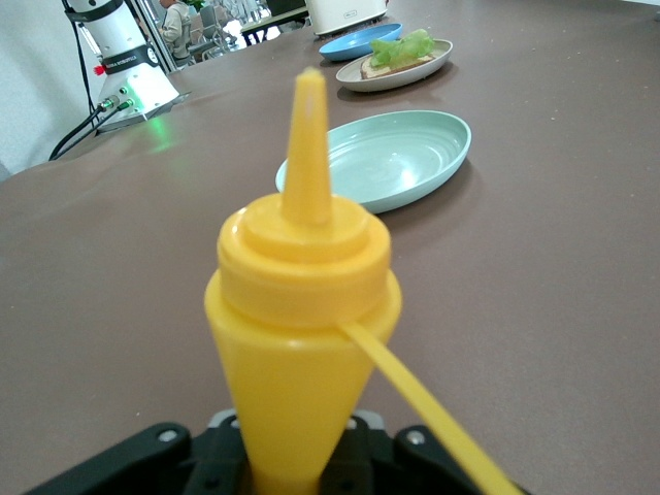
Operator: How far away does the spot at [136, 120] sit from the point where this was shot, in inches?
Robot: 39.8 in
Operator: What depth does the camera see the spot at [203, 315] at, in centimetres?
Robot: 31.4 cm
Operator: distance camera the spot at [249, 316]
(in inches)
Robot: 2.9 in
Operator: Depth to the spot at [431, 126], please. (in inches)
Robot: 17.3 in
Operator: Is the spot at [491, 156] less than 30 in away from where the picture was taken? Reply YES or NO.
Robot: YES
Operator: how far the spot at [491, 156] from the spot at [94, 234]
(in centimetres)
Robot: 48.1 cm
